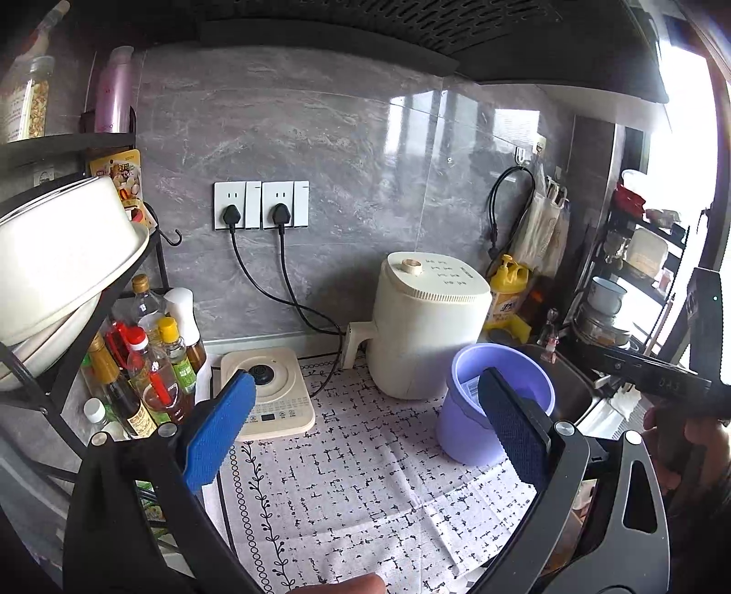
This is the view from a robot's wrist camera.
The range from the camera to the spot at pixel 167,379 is 35.1 cm.
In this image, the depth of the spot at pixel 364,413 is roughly 51.6 cm.
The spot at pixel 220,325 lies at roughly 54.7 cm from the camera.
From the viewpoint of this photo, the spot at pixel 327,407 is 51.8 cm away.
